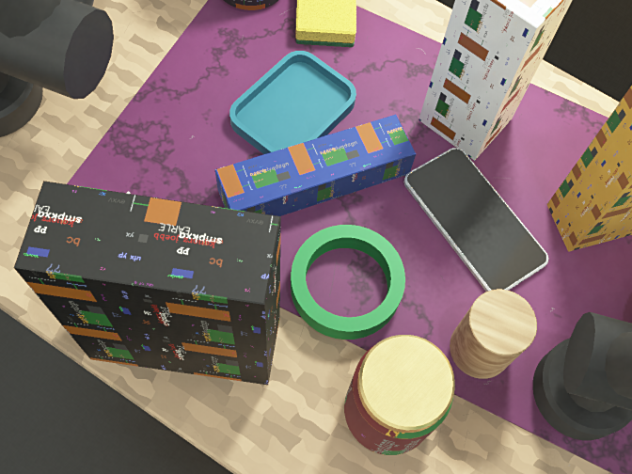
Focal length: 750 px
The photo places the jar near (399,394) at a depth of 54 cm.
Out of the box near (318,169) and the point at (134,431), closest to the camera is the box near (318,169).
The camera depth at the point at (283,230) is 70 cm.
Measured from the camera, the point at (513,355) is 59 cm away.
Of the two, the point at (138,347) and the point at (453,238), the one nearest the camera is the point at (138,347).
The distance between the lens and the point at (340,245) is 70 cm.
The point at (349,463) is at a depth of 62 cm.
